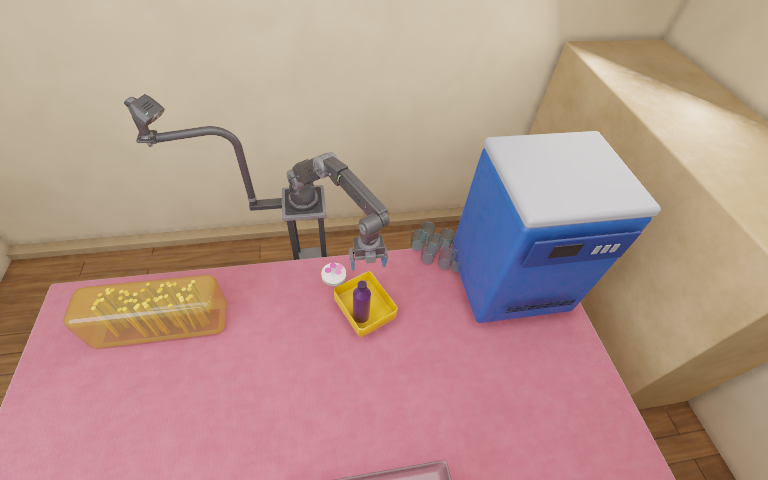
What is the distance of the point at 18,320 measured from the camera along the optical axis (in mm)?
2294

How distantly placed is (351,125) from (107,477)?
6.115 ft

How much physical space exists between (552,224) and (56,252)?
294.5 centimetres

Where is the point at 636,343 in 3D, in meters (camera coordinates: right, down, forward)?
(1.133, 0.464, 1.786)

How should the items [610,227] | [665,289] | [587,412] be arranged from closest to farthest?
[610,227] → [587,412] → [665,289]

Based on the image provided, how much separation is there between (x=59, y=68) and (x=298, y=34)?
107.8 centimetres

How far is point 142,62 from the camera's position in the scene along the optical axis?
182.7cm

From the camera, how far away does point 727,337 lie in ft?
4.524

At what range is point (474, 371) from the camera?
150.6cm

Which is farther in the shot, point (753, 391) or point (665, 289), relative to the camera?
point (753, 391)

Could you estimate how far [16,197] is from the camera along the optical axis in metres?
2.277

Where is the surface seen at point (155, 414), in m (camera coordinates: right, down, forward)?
(-0.771, 0.589, 1.344)

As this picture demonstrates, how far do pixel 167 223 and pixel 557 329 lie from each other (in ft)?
7.905

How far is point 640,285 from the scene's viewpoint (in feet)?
5.684

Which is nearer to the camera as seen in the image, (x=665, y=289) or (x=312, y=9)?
(x=665, y=289)

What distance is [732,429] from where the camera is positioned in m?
1.994

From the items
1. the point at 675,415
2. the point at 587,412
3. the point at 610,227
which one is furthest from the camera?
the point at 675,415

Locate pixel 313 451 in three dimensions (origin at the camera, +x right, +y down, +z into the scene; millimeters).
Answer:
(-231, 692, 1303)

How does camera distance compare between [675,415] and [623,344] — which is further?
[675,415]

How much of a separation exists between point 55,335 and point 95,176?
112.2 centimetres

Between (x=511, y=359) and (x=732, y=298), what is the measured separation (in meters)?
0.759

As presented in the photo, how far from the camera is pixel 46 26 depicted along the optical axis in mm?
1654

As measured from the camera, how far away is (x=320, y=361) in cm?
149.4
